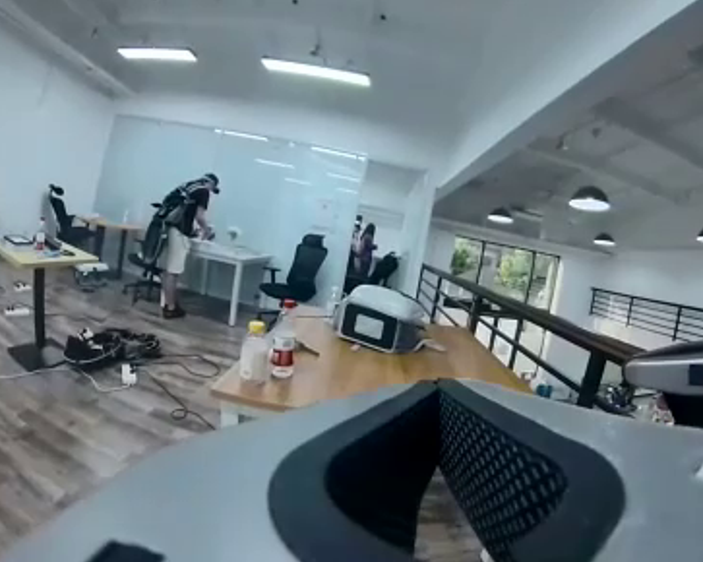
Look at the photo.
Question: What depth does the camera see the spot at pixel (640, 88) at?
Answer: 187 centimetres.

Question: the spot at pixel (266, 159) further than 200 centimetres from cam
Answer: Yep.

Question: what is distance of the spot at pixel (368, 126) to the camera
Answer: 396 centimetres.

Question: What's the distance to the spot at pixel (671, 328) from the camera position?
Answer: 393 centimetres.

